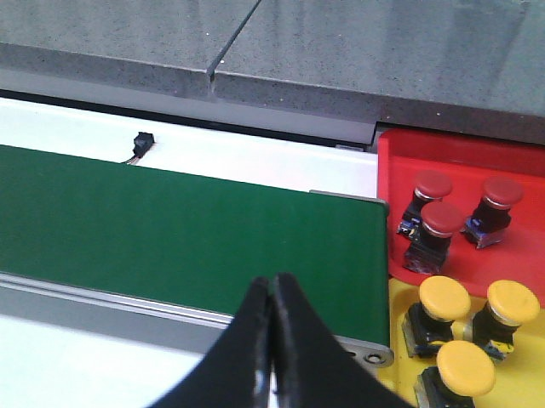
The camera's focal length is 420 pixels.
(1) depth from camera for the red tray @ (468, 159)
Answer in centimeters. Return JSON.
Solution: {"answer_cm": 55.6}
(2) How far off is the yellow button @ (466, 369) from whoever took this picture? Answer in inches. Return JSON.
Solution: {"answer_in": 11.2}
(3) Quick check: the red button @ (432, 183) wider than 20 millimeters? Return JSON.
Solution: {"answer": true}
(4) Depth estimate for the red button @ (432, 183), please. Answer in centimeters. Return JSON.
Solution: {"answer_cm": 42.0}
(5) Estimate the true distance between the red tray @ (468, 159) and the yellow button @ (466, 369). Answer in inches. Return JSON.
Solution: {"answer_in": 13.5}
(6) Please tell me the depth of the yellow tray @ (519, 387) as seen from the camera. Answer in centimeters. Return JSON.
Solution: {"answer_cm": 34.9}
